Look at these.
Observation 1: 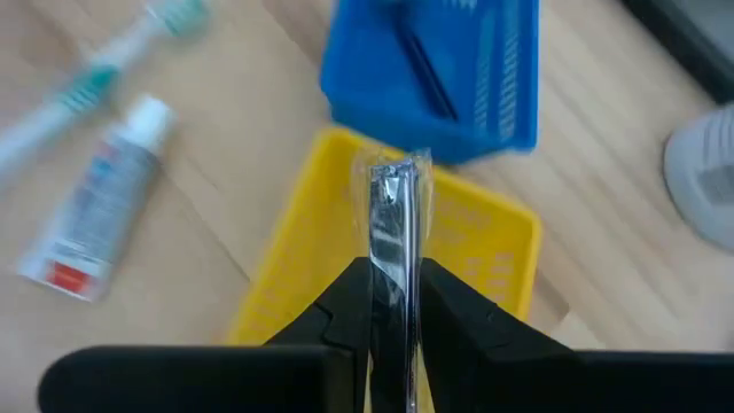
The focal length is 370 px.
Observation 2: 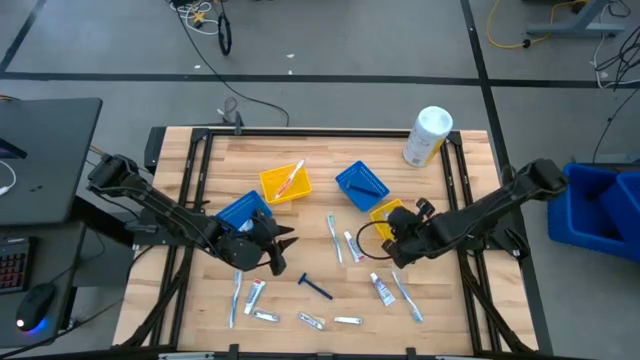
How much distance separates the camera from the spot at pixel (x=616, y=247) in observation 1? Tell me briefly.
The depth is 256 mm.
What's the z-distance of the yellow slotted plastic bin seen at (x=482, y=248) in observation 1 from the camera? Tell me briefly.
Its depth is about 202 mm.
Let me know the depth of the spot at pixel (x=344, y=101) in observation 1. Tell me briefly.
Approximately 174 mm.
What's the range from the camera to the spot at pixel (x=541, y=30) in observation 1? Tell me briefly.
It's 297 mm away.
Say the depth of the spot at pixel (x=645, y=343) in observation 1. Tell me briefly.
About 240 mm.
